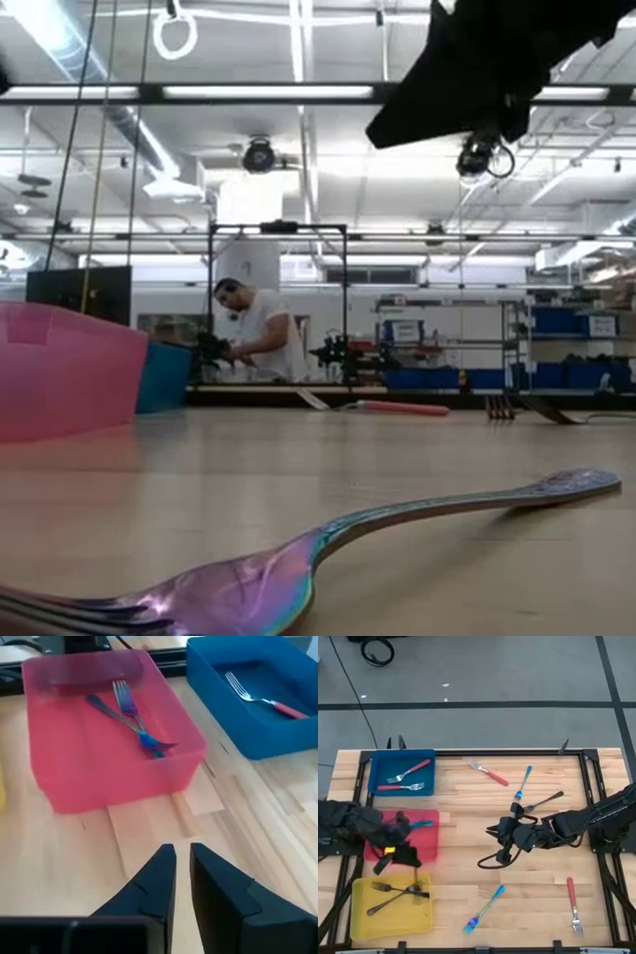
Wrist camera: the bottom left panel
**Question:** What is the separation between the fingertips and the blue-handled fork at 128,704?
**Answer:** about 39.5 cm

